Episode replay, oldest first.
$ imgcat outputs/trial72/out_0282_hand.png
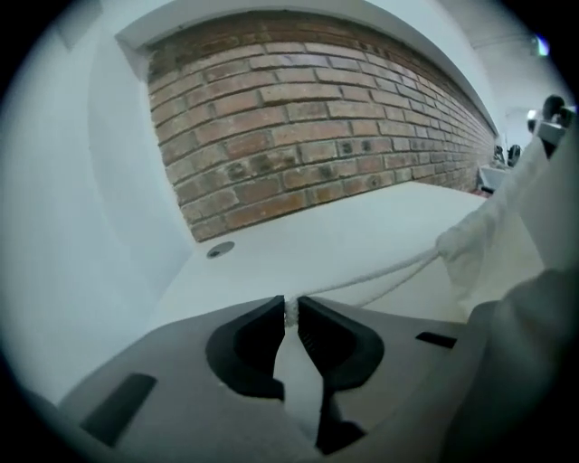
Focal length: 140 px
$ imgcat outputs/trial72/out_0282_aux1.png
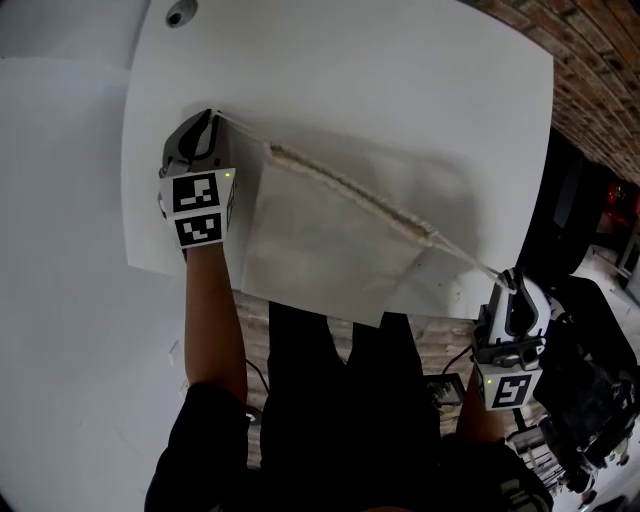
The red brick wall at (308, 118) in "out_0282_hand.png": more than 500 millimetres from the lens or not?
No.

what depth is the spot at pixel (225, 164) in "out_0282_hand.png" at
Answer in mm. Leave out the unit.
315

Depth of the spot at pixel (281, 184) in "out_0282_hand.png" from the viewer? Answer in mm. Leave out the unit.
362

